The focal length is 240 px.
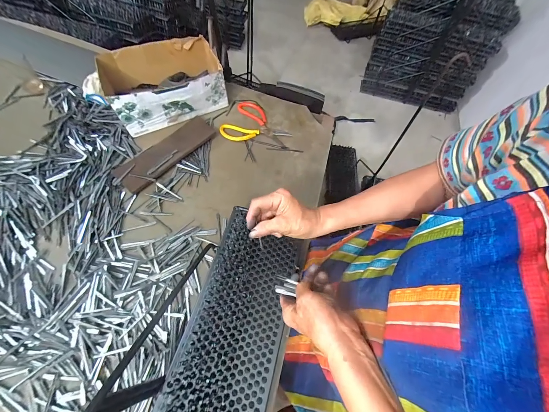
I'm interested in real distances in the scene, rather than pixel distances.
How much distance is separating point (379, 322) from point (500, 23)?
1.64 metres

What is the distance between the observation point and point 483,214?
20.9cm

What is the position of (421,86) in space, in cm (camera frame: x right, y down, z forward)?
(87.4, -71.1, 143.0)

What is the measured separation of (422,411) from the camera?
202 mm

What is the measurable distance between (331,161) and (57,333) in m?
1.15

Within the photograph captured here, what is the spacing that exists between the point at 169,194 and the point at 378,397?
20.12 inches

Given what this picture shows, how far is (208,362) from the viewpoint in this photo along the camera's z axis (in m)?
0.34

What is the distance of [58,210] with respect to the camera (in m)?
0.51

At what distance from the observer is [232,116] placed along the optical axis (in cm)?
68.8

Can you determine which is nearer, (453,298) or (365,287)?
(453,298)

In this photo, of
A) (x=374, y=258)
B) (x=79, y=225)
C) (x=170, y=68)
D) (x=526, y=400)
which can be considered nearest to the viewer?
(x=526, y=400)

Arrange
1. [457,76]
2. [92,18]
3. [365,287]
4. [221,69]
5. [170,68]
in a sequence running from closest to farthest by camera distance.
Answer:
[365,287]
[221,69]
[170,68]
[92,18]
[457,76]

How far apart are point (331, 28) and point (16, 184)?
2.21 metres

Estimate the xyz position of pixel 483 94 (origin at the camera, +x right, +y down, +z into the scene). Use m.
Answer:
(1.154, -0.617, 1.325)

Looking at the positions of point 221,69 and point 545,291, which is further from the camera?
point 221,69

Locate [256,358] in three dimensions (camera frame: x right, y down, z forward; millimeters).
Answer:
(-26, 222, 350)

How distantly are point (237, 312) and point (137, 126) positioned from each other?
0.53 meters

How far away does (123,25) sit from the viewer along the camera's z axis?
96.0 centimetres

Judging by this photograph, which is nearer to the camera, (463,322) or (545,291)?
(545,291)

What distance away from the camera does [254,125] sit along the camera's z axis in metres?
0.67

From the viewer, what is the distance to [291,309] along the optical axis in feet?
1.05

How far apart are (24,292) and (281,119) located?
66.9 cm

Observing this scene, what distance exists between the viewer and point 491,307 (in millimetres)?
173
